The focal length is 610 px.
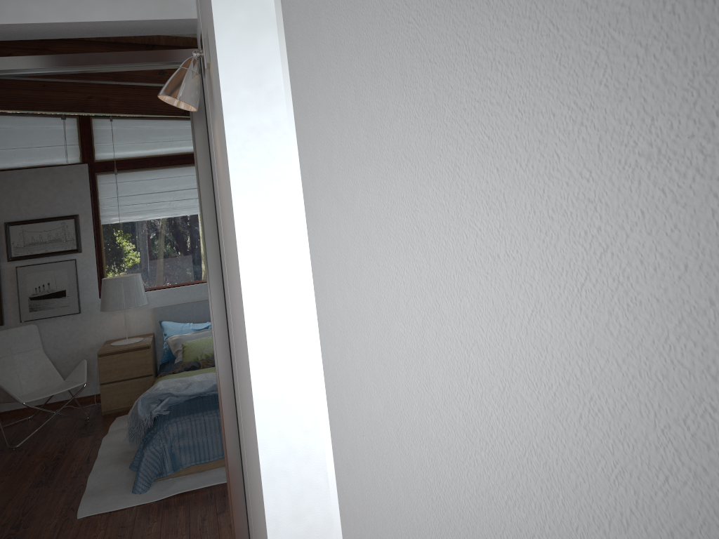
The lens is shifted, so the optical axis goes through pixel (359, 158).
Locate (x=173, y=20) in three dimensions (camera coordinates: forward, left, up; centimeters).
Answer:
(223, 68, 50)

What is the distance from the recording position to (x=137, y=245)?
19.8ft

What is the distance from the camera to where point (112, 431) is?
4618 mm

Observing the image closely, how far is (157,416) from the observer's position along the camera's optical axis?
13.0ft

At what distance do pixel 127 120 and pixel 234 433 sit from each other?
459cm

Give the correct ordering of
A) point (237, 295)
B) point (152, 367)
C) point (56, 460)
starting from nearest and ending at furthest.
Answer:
1. point (237, 295)
2. point (56, 460)
3. point (152, 367)

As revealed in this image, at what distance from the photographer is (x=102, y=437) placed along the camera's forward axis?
4.52 meters

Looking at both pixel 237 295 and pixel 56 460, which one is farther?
pixel 56 460

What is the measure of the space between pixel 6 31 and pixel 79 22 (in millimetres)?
252

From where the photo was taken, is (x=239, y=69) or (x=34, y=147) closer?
(x=239, y=69)

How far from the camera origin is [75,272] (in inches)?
225

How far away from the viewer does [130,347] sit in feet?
17.0

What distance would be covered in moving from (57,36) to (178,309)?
4164 millimetres

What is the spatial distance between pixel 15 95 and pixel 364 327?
645 cm

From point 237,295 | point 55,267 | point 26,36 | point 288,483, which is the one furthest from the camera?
point 55,267

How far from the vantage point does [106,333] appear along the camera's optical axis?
18.8ft

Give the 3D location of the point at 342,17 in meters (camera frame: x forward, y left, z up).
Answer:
(0.41, 0.01, 0.09)

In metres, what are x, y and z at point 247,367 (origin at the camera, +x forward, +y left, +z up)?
(1.51, 0.28, -0.52)

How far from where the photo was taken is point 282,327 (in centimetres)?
148

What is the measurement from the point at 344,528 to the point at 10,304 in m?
5.97

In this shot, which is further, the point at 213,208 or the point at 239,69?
the point at 213,208

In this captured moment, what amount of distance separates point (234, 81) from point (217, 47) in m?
0.09

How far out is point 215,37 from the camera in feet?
4.97
